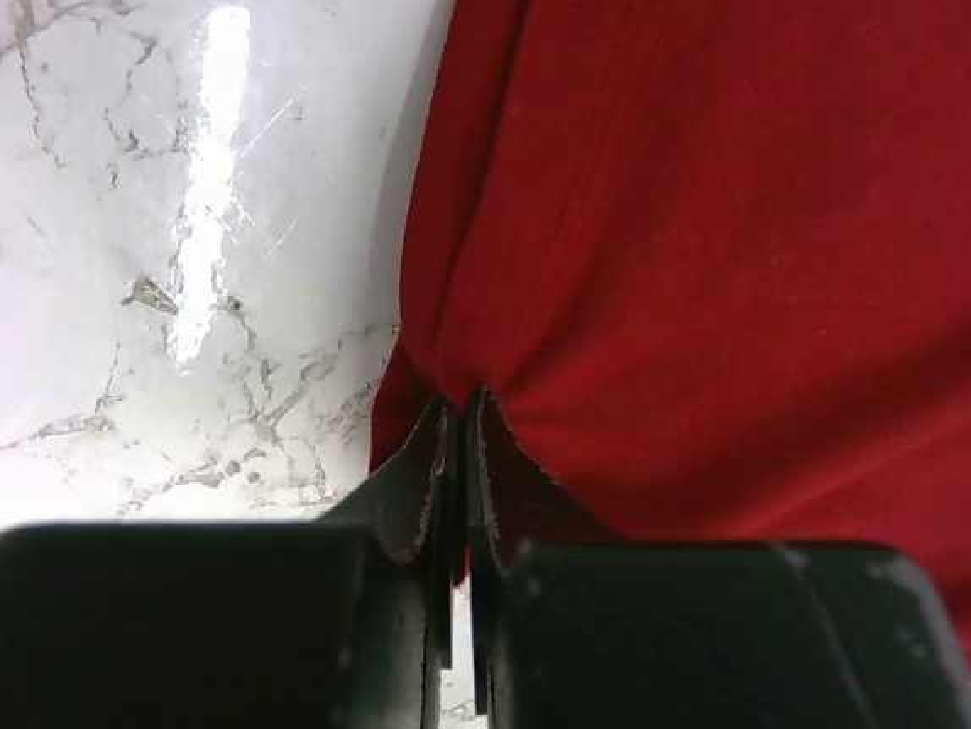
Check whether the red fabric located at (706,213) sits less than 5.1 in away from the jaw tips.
yes

